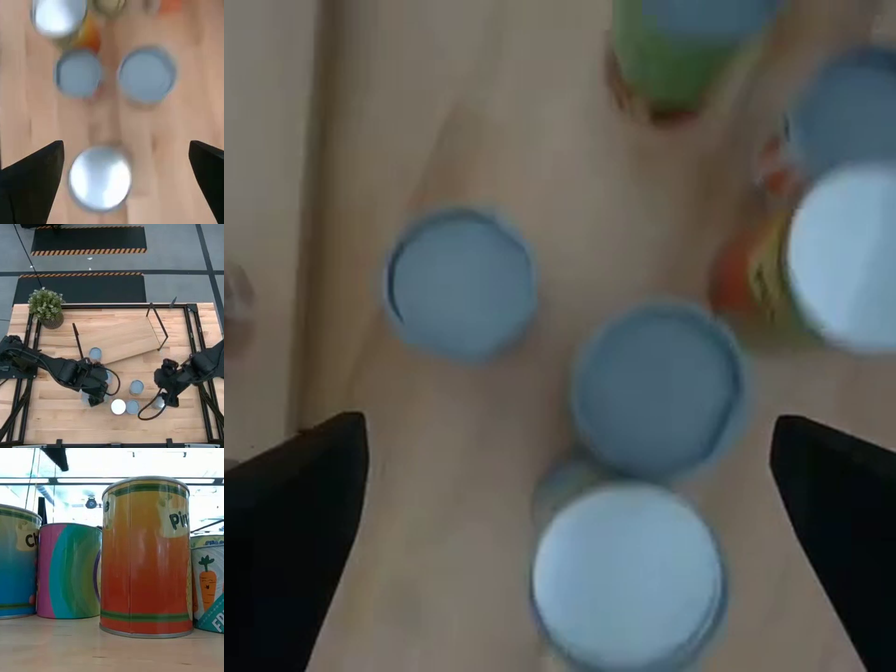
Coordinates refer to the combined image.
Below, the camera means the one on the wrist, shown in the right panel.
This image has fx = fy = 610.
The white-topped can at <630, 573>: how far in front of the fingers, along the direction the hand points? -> 7.3 cm
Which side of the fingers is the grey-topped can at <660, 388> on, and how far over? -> 4.0 cm to the right
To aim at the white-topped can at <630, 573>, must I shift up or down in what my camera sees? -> Down
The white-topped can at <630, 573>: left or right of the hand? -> Right
